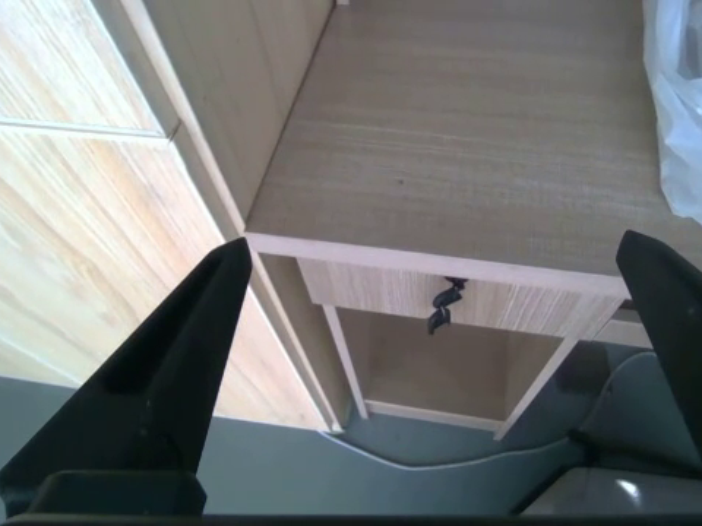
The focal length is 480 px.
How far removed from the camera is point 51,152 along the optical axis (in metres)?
0.321

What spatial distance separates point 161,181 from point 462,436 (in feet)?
2.624

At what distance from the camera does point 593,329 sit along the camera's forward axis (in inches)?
17.07

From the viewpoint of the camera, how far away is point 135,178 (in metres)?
0.329

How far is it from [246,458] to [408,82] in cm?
79.5

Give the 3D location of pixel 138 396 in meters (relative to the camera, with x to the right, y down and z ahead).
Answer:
(-0.036, 0.023, 0.082)

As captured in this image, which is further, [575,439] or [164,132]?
[575,439]

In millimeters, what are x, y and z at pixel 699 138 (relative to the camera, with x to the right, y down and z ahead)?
(251, -90, 323)

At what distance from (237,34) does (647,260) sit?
31.4 cm

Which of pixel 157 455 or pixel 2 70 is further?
pixel 2 70

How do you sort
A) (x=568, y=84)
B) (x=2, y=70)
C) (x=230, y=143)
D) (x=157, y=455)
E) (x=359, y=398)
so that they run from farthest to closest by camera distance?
(x=359, y=398), (x=568, y=84), (x=230, y=143), (x=2, y=70), (x=157, y=455)

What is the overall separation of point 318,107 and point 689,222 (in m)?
0.331

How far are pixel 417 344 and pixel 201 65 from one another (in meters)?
0.716

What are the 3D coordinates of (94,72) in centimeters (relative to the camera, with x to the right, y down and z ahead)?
(-13.2, -9.9, 25.7)

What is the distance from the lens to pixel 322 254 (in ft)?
1.262

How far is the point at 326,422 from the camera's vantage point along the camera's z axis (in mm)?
841

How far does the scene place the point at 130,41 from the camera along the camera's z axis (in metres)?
0.247

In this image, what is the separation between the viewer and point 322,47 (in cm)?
50.3

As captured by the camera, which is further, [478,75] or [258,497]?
[258,497]

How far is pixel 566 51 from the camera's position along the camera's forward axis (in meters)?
0.472

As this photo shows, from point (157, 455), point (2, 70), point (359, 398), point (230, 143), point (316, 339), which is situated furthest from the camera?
point (359, 398)

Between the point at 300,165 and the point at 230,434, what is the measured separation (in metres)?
0.741

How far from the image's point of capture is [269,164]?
16.48 inches
